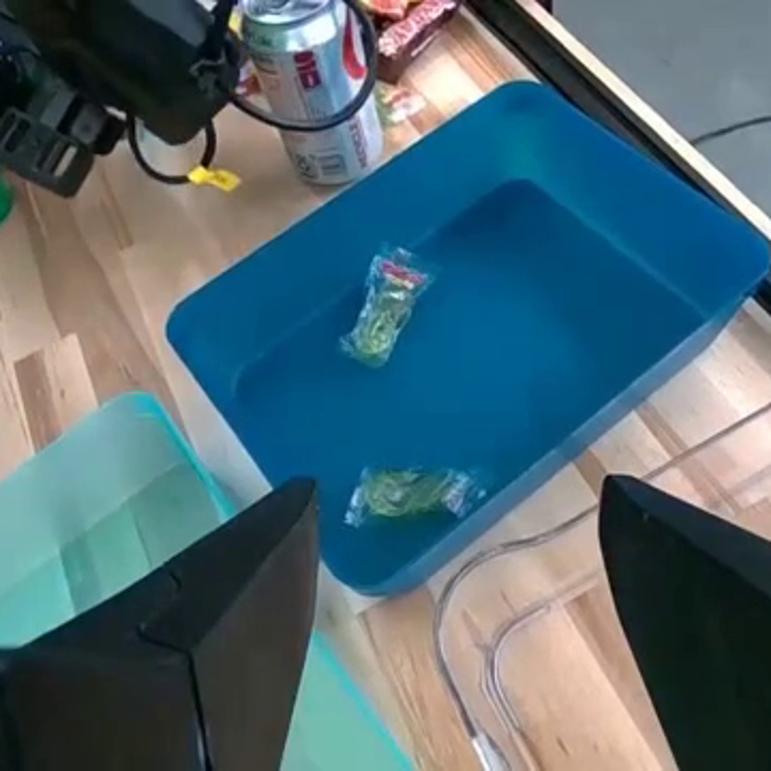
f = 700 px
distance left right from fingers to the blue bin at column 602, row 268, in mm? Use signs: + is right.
106
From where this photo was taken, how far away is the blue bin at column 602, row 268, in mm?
412
